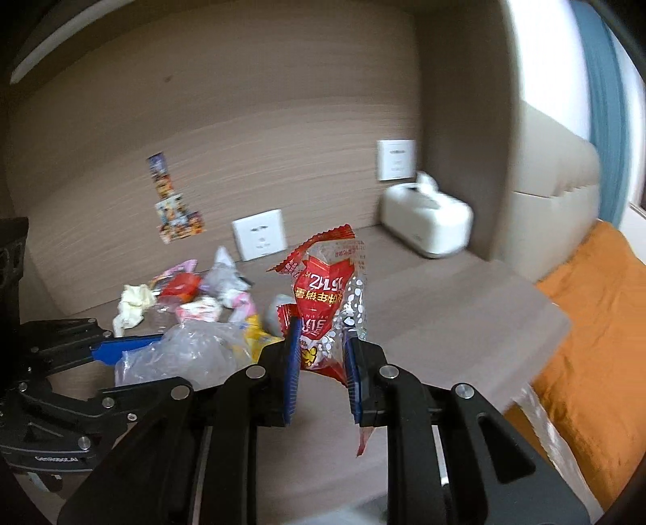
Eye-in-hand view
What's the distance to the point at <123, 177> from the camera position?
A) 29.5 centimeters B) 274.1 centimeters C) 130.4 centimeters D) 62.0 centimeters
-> A
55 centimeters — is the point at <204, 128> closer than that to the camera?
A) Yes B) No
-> A
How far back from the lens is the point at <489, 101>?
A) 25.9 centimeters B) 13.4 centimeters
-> A
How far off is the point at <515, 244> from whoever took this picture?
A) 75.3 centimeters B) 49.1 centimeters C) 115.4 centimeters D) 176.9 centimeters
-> B
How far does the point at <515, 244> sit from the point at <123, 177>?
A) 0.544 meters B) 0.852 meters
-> B
